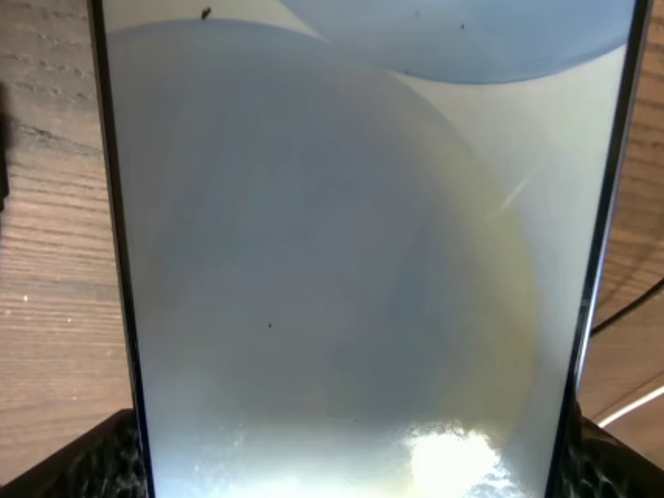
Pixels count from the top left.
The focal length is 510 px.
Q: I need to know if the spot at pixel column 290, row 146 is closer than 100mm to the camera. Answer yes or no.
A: Yes.
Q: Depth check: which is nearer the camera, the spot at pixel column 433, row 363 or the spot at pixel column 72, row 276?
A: The spot at pixel column 433, row 363.
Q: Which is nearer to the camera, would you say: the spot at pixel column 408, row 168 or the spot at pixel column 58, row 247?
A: The spot at pixel column 408, row 168.
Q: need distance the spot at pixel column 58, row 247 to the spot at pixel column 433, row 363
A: 143mm.
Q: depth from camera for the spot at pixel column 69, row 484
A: 69mm.
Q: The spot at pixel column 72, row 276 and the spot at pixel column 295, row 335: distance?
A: 136mm.
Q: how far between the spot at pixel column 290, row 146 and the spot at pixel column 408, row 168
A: 17mm.
